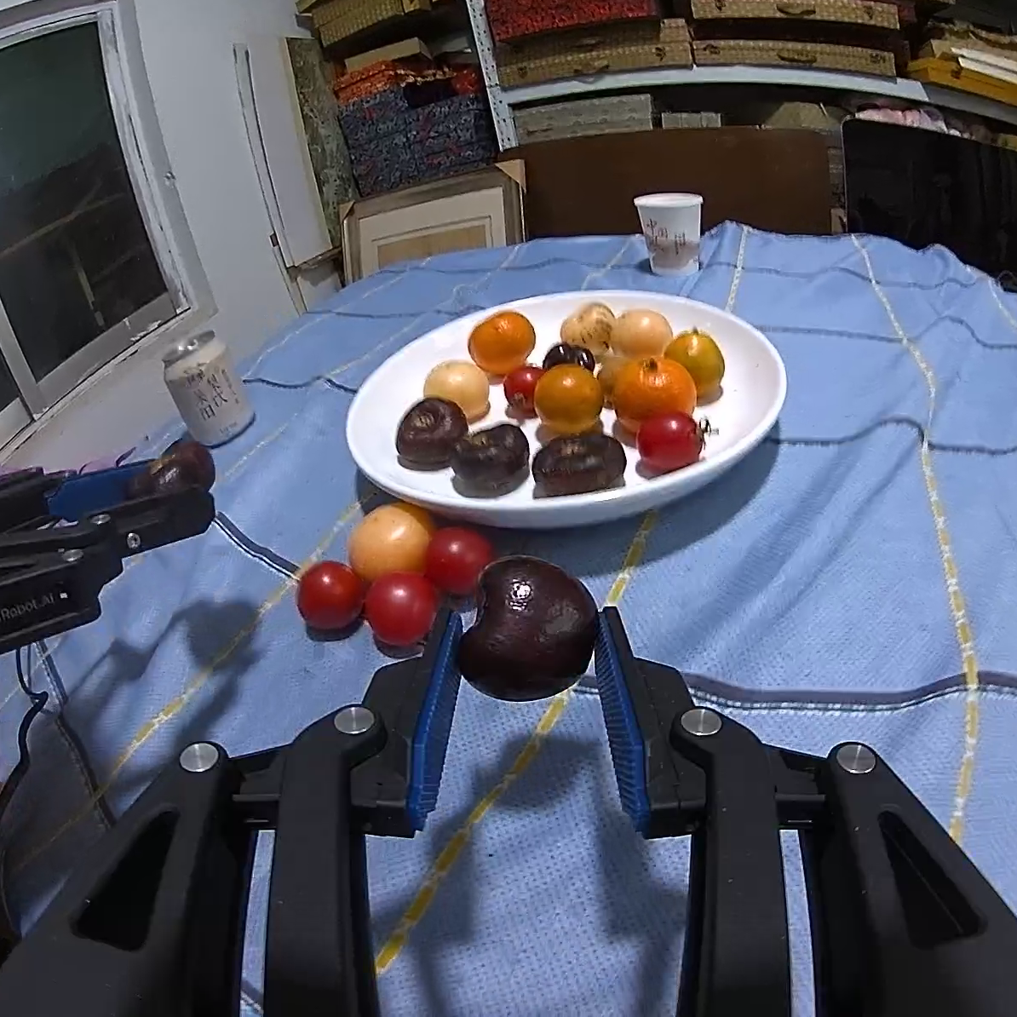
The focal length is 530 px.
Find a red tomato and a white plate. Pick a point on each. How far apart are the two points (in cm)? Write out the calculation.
Red tomato: pixel (457, 554), depth ≈ 21.1 cm
White plate: pixel (505, 511), depth ≈ 20.8 cm
Gap in the image plane ≈ 2.6 cm
Depth gap = 21.1 - 20.8 = 0.3 cm
Distance = √(gap in the image plane² + depth gap²) = √(2.6² + 0.3²) = 2.6 cm
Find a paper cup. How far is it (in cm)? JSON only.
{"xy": [670, 219], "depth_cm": 47.1}
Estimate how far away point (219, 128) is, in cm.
104.9
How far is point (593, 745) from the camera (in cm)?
16.0
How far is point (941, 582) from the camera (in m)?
0.170
